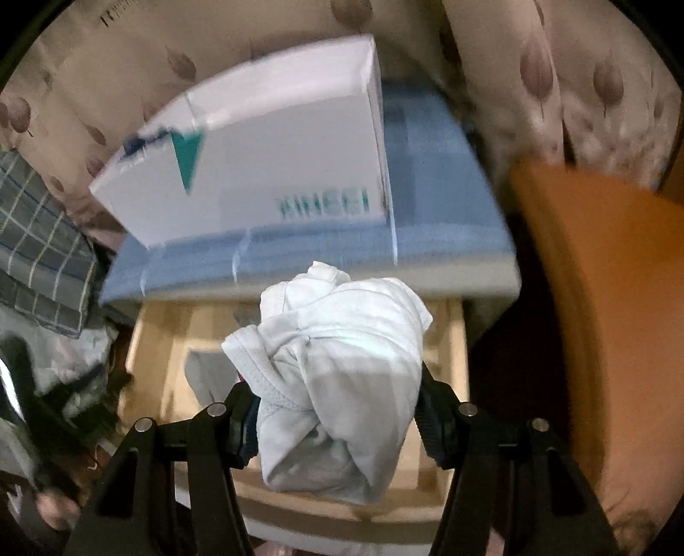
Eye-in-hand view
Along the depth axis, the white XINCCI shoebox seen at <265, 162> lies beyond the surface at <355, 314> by 6 cm.
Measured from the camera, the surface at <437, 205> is 20 cm away.
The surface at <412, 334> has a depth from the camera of 9 cm.
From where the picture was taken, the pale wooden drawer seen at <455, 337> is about 21 cm away.
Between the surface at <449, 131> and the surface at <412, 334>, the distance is 27 cm.
